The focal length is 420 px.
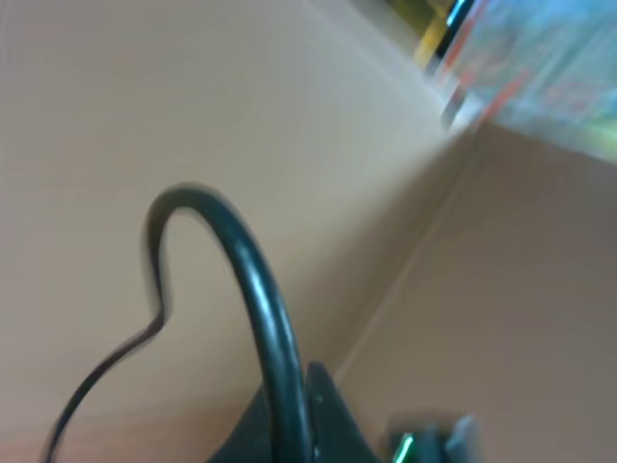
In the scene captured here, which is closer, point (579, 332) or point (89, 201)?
point (89, 201)

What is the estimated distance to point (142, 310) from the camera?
607 mm

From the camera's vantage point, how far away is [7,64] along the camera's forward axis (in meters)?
0.364

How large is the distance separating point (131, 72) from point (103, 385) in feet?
1.550

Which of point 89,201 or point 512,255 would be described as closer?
point 89,201

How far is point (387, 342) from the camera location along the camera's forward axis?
986 millimetres

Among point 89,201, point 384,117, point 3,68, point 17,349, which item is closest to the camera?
point 3,68

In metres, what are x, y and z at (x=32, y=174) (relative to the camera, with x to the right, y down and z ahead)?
(-0.286, -0.059, 0.426)

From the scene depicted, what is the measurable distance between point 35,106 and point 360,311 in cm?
76.1

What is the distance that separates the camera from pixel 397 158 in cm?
76.8

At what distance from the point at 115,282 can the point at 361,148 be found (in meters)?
0.430

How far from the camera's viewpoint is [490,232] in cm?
85.2

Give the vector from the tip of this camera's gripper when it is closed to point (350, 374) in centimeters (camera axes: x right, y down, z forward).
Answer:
(10.7, 32.6, 95.1)

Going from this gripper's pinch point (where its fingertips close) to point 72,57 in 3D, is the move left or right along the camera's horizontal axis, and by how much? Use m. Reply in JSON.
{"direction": "left", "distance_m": 0.222}

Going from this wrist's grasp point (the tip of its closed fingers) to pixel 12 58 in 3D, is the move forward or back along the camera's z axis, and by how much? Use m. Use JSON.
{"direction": "forward", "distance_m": 0.269}

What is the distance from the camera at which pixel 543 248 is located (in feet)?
2.575

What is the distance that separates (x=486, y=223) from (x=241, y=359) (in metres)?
0.567

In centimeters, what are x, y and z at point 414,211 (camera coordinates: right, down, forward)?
(22.5, -4.2, 88.9)

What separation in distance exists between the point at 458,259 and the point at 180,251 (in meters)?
0.584

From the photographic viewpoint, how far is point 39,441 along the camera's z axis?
2.013 feet

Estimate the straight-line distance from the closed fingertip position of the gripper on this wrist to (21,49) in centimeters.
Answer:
41.9

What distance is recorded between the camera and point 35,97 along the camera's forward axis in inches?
15.36

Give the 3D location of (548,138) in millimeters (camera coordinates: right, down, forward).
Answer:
(460, -179, 801)

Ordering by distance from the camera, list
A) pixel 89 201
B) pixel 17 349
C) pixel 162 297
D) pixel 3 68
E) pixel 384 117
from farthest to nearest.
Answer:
pixel 384 117 > pixel 162 297 > pixel 17 349 > pixel 89 201 > pixel 3 68

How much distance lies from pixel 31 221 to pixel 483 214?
787 millimetres

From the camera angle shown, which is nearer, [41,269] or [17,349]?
[41,269]

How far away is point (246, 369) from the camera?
0.839 metres
